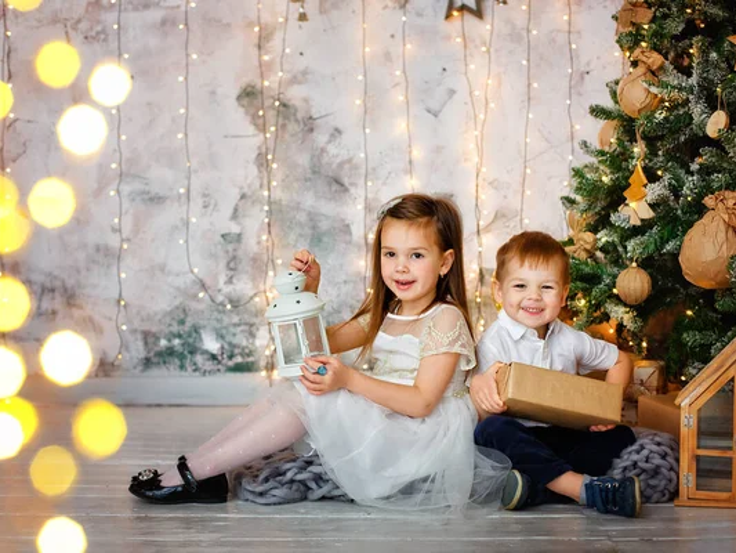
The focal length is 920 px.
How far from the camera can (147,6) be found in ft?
13.0

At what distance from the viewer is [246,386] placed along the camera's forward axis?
13.0ft

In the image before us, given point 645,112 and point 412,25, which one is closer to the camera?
point 645,112

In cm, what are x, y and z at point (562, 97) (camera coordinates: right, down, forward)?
(83, -76, 393)

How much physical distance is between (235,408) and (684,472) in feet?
7.21

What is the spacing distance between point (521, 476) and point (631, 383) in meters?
1.15

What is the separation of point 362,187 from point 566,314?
3.63ft

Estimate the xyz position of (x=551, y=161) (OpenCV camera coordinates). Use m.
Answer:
(0.78, -0.49, 3.93)

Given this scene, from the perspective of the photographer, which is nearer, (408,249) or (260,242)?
(408,249)

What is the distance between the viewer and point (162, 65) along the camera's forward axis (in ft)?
13.0

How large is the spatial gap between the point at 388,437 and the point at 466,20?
2352 millimetres

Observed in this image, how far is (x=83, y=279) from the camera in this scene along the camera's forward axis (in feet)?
13.0

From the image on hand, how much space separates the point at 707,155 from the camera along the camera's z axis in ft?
8.82

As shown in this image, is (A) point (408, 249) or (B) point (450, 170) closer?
(A) point (408, 249)

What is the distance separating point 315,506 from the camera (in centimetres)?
211

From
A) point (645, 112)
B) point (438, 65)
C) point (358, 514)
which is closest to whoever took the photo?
point (358, 514)

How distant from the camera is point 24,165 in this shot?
13.0ft

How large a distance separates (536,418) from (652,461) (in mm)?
281

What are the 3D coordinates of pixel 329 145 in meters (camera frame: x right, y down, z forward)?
(-0.17, -0.56, 3.94)

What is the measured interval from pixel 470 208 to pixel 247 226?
954 mm

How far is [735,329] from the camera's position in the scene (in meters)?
2.71

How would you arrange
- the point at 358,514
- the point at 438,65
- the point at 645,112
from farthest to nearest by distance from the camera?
the point at 438,65, the point at 645,112, the point at 358,514

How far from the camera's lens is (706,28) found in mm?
2959
